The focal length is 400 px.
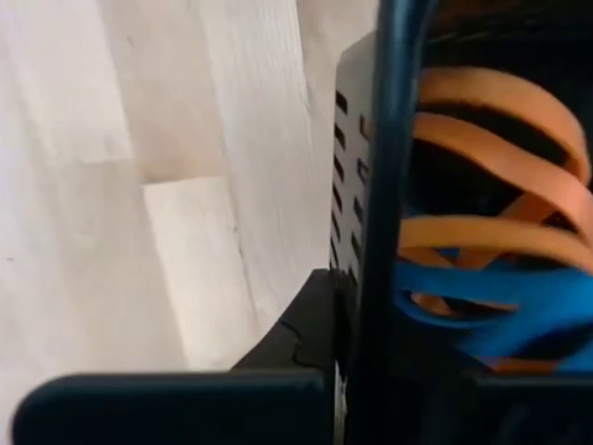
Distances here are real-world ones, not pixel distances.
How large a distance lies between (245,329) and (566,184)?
0.19 m

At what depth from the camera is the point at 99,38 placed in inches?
7.45

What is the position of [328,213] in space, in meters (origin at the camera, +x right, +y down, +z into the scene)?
(0.017, -0.005, 0.219)

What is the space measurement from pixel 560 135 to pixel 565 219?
19 millimetres

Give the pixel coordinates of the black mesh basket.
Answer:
(402, 211)

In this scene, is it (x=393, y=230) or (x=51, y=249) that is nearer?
(x=393, y=230)

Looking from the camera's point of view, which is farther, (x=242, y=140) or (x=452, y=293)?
(x=242, y=140)

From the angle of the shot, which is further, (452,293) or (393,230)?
(452,293)

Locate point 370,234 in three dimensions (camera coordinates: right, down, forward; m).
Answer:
(0.011, 0.002, 0.061)

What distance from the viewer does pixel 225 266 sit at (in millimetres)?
225

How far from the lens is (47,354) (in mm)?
235

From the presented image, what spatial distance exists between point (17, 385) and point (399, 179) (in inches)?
10.92

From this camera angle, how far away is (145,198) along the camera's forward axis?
0.21 m

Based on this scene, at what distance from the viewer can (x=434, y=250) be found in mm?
93

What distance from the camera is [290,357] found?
62 mm

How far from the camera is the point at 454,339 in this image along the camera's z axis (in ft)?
0.31

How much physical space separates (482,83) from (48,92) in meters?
0.20

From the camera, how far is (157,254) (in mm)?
221
